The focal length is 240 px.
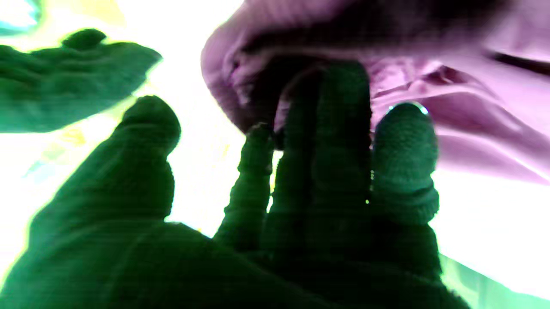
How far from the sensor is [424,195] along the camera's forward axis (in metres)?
0.087

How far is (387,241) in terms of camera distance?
0.092 metres

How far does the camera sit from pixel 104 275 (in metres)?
0.060

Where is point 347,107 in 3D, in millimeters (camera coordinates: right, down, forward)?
(31, -19, 102)

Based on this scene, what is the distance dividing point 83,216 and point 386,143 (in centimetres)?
10.3

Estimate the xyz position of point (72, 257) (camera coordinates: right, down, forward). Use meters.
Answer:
(-0.056, 0.029, 0.063)

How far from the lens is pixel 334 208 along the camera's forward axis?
98mm

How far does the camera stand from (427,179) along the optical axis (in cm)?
8.4

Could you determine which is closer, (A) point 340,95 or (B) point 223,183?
(A) point 340,95

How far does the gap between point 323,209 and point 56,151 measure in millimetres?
673

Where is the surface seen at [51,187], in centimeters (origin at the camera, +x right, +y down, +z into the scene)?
(-48.2, 7.8, 49.4)

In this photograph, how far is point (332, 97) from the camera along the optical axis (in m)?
0.103

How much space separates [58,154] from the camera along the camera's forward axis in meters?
0.524

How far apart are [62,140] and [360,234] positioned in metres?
0.695

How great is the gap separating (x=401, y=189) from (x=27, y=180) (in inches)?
27.26

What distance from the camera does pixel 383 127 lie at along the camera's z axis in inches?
3.48

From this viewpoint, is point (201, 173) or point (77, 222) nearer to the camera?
point (77, 222)

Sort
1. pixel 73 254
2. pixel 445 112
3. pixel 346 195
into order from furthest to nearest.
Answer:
pixel 445 112
pixel 346 195
pixel 73 254

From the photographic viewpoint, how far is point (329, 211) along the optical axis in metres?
0.098

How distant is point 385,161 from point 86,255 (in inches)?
3.85

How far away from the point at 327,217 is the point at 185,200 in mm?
569

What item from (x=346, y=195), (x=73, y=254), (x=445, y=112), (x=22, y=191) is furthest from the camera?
(x=22, y=191)
